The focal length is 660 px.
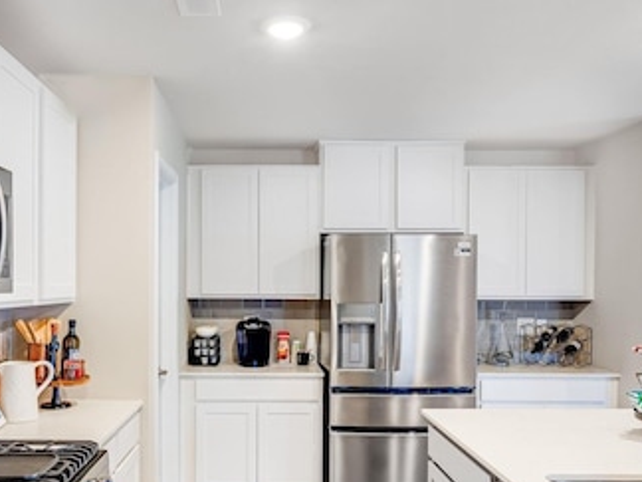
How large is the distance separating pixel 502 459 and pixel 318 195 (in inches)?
106

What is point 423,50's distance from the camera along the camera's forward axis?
2937mm

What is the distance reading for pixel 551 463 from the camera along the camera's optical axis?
6.55 feet

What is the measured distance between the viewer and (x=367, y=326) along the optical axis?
413cm

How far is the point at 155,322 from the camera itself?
3.05 meters

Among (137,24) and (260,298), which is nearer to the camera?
(137,24)

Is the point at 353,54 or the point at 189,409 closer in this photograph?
the point at 353,54

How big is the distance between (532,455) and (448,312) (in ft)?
6.69

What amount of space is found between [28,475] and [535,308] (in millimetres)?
4012

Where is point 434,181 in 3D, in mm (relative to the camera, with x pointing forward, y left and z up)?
(4506, -733, 370)

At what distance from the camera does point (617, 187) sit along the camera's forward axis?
4.42m

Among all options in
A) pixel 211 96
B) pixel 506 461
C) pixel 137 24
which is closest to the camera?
pixel 506 461

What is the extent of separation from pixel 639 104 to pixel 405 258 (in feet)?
4.82

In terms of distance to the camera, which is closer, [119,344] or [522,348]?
[119,344]

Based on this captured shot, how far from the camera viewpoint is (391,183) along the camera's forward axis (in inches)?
176

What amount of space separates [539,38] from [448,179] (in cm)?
172

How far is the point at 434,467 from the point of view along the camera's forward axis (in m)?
2.71

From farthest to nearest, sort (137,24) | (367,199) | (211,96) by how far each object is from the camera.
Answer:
1. (367,199)
2. (211,96)
3. (137,24)

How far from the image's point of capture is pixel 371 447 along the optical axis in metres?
3.99

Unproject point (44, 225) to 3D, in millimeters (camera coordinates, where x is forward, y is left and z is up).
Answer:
(2596, 1113, 62)

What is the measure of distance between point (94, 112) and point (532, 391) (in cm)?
309

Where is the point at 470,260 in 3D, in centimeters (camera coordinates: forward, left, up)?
(415, -90, -14)

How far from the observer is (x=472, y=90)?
353cm
